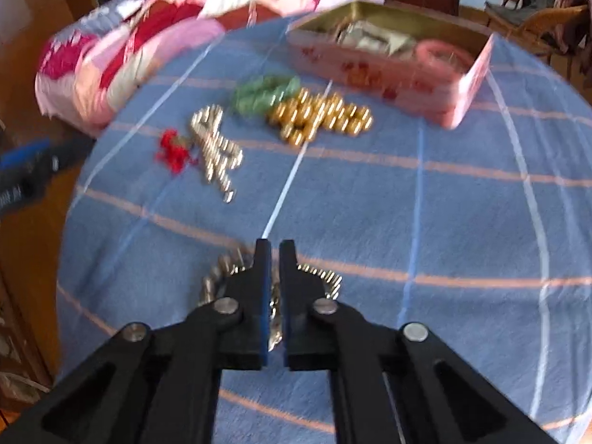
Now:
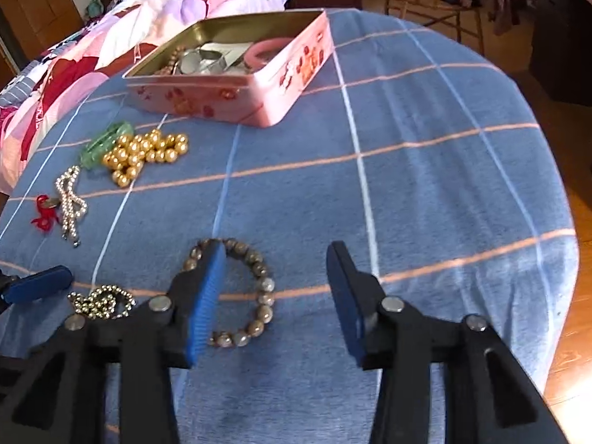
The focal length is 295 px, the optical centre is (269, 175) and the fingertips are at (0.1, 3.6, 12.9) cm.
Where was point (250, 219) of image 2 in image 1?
[450, 209]
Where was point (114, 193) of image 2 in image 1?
[279, 151]
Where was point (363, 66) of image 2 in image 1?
[517, 96]
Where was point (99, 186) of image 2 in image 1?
[255, 138]
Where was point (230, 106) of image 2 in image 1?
[419, 97]
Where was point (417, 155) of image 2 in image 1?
[563, 190]
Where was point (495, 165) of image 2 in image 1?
out of view
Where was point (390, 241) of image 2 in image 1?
[555, 253]
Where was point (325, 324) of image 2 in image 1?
[511, 312]
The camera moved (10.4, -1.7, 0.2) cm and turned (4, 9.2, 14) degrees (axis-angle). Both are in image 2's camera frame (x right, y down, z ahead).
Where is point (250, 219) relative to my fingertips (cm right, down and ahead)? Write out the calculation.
Match in image 1: (450, 209)
Lens distortion: too large to triangulate
Depth ≈ 17.7 cm
Right of the camera = (x - centre x) * depth / focal length = (250 - 269) * 17.7 / 295 = -1.1 cm
Down from the camera = (y - centre y) * depth / focal length = (219 - 175) * 17.7 / 295 = 2.6 cm
From the fingertips = (right, down, depth) - fingertips = (-1.1, 2.6, 17.7) - (0.1, 3.6, 12.9) = (-1.2, -1.0, 4.8) cm
If I closed now, would that point be between the fingertips? no
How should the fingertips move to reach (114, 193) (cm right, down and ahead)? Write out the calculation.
Match in image 1: (279, 151)
Lens distortion: too large to triangulate
Depth ≈ 23.1 cm
Right of the camera ≈ -13.5 cm
Down from the camera ≈ 1.6 cm
From the fingertips = (right, down, depth) - fingertips = (-13.5, 1.6, 23.1) - (0.1, 3.6, 12.9) = (-13.6, -2.0, 10.2) cm
If I closed now, would that point be between the fingertips? no
